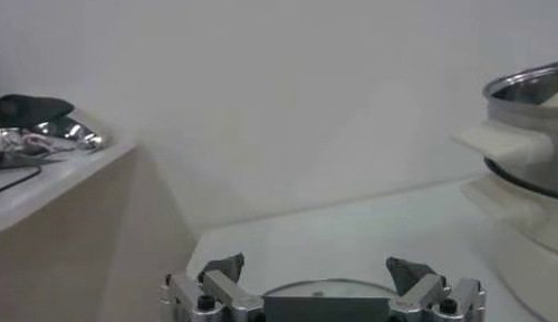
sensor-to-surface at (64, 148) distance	61 centimetres
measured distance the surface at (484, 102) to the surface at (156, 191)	62 centimetres
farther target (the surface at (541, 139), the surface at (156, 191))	the surface at (156, 191)
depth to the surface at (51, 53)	64 centimetres
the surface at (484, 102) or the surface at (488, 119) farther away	the surface at (484, 102)
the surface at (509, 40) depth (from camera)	59 centimetres
